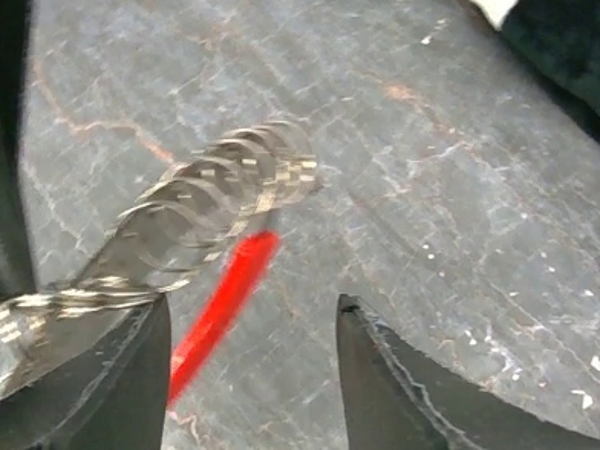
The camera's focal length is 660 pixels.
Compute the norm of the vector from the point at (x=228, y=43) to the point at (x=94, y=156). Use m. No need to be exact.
0.14 m
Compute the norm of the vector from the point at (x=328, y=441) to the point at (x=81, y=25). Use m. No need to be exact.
0.37 m
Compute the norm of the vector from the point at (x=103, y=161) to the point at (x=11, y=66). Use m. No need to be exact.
0.32 m
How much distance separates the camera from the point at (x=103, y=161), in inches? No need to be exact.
18 in
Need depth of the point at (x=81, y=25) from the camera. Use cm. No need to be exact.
52 cm
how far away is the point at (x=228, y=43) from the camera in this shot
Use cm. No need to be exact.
51 cm
